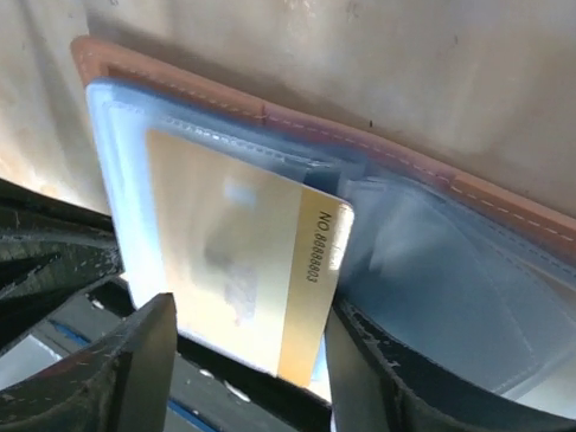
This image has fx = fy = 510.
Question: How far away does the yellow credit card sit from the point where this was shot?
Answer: Around 138 millimeters.

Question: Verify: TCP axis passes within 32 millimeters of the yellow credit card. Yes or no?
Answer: Yes.

